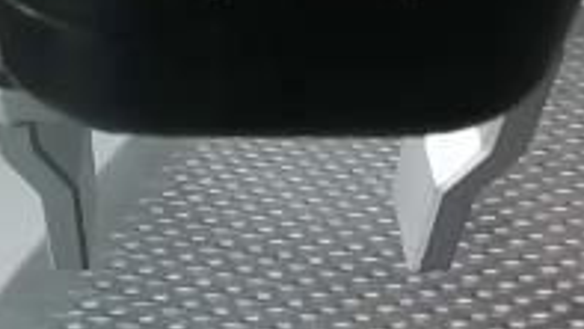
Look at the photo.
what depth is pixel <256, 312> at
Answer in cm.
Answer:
52.9
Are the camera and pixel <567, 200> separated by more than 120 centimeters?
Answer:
no
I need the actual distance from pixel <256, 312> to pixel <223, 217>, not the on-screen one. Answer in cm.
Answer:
9.5
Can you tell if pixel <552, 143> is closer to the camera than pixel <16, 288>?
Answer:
no
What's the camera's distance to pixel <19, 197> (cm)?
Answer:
180.6
